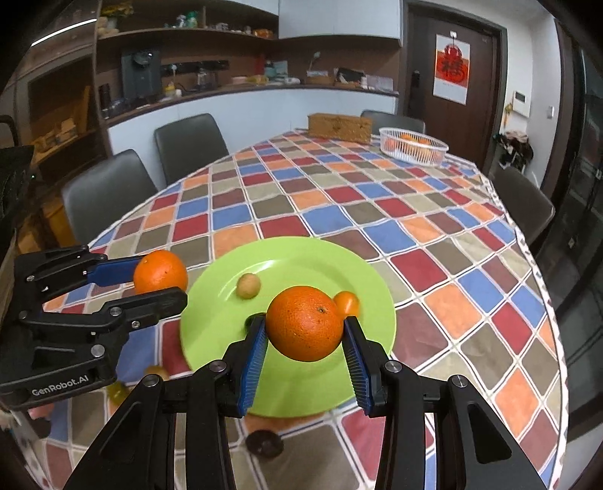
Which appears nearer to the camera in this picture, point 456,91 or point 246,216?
point 246,216

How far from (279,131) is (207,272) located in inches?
70.37

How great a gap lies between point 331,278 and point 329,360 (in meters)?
0.103

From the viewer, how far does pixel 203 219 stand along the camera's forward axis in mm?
387

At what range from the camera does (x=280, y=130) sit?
1.713 metres

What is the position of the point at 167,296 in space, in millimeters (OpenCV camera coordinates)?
(-80, 21, 118)

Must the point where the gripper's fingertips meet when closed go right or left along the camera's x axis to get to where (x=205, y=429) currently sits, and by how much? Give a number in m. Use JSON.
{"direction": "left", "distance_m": 0.028}

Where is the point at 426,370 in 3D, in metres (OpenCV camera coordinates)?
(0.120, 0.109, 0.188)

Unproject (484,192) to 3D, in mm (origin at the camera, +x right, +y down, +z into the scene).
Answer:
(556, -211, 542)

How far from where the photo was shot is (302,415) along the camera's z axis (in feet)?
0.482

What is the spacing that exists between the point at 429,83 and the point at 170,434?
248.7 centimetres

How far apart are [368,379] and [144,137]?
117.2 cm

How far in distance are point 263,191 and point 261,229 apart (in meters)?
0.143

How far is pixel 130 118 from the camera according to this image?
647 millimetres

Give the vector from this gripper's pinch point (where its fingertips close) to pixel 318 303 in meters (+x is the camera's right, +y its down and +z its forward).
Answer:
(0.005, -0.016, -0.019)

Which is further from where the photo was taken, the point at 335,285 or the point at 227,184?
the point at 227,184

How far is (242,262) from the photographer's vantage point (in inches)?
11.03

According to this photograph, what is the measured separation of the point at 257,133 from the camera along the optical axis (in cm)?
146.3

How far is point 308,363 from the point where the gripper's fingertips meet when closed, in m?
0.088

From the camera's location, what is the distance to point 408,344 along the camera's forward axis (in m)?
0.212

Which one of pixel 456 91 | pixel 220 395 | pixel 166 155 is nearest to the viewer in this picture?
pixel 220 395

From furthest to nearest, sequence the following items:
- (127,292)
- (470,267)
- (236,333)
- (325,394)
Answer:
(470,267), (127,292), (236,333), (325,394)

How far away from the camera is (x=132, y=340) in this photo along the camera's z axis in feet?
0.669

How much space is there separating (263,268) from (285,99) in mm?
1890

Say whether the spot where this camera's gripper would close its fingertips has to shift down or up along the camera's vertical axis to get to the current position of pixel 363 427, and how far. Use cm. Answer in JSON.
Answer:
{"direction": "down", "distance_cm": 10.4}

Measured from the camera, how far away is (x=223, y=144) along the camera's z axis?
1077mm

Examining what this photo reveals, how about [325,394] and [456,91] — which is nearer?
[325,394]
